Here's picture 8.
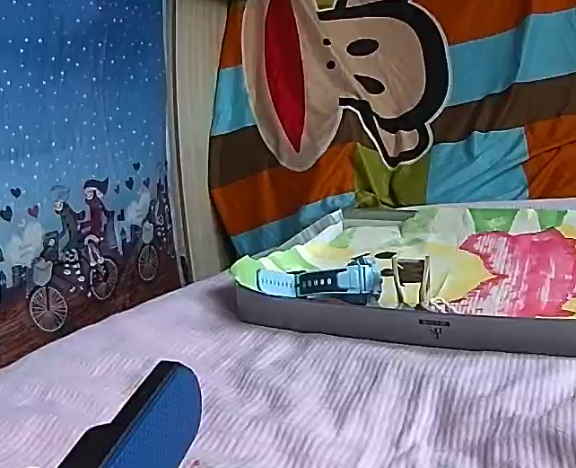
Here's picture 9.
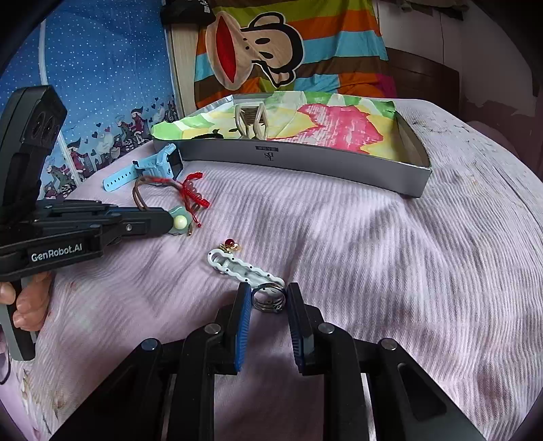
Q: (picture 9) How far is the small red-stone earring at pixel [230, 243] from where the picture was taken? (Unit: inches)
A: 5.8
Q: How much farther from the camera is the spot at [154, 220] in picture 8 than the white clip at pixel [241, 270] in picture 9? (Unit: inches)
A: 47.6
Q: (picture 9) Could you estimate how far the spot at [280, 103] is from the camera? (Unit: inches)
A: 13.6
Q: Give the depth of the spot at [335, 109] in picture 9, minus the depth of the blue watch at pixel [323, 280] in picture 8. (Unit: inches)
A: -5.3
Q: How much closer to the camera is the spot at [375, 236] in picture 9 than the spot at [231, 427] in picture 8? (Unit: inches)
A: 7.4
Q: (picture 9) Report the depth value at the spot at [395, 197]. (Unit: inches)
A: 6.5
